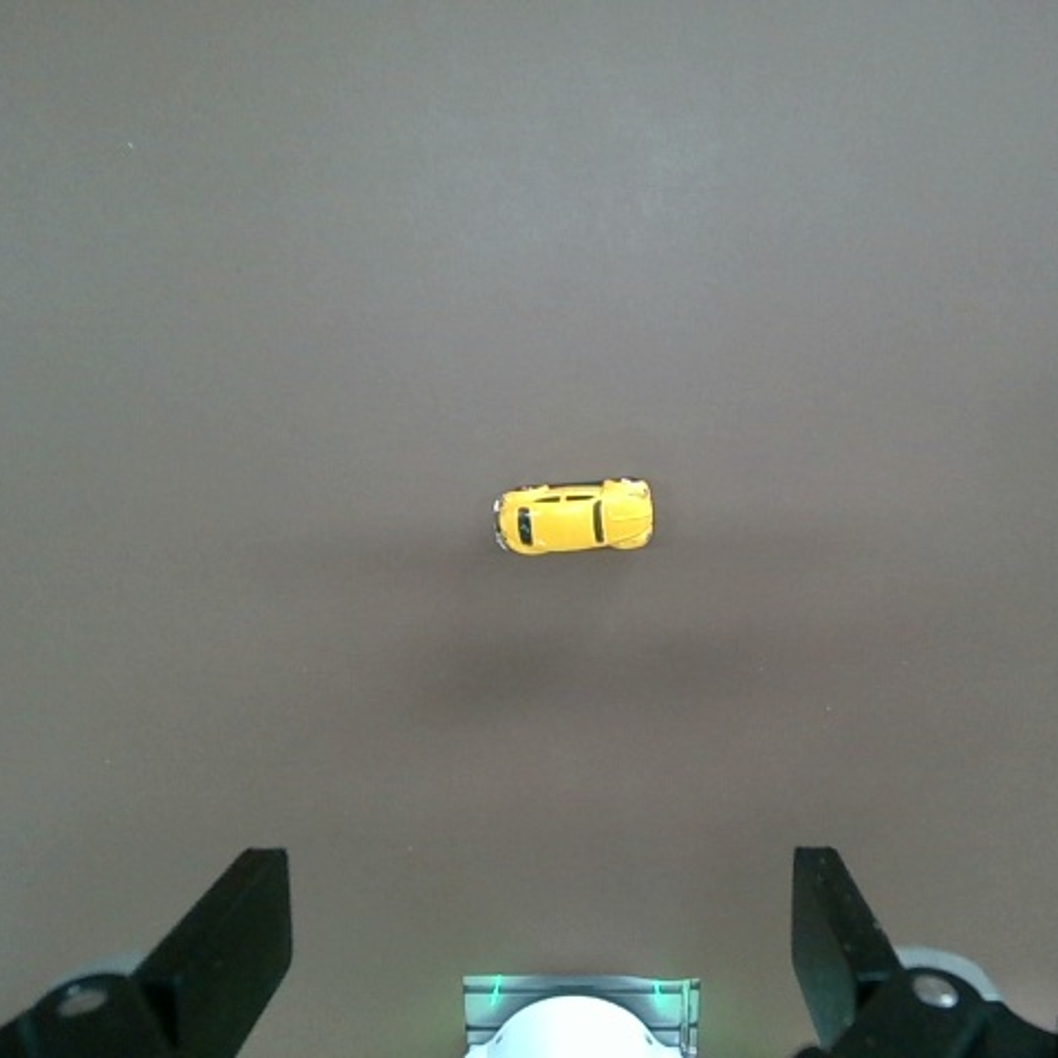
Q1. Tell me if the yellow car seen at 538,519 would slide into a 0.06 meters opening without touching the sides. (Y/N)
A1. Y.

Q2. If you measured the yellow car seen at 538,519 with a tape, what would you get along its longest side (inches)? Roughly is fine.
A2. 4 inches.

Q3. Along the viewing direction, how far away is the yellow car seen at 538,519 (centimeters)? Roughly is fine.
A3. 58 centimeters.

